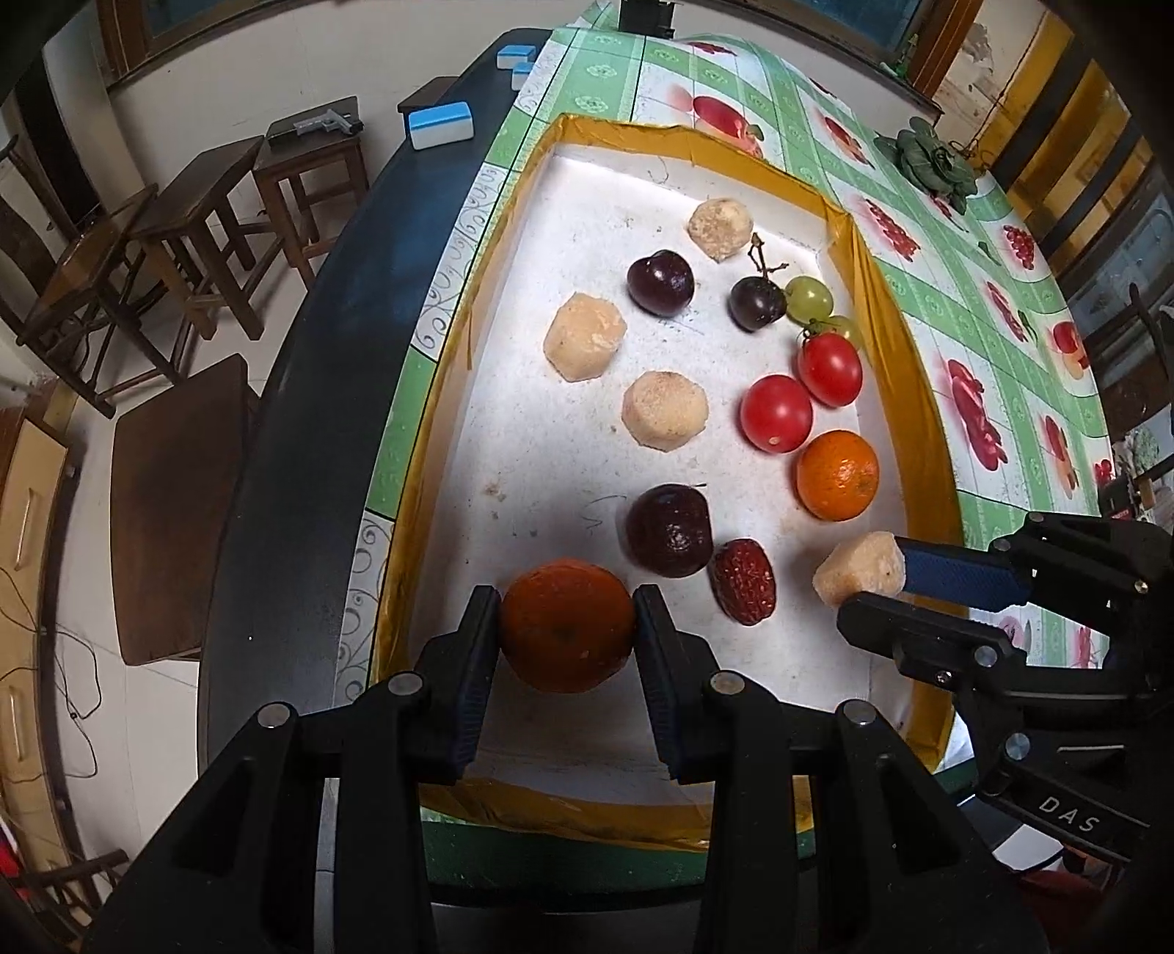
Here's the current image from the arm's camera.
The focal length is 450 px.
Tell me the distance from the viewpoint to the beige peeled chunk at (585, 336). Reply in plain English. Approximately 152 millimetres.
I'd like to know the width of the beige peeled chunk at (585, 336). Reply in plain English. About 25 millimetres.
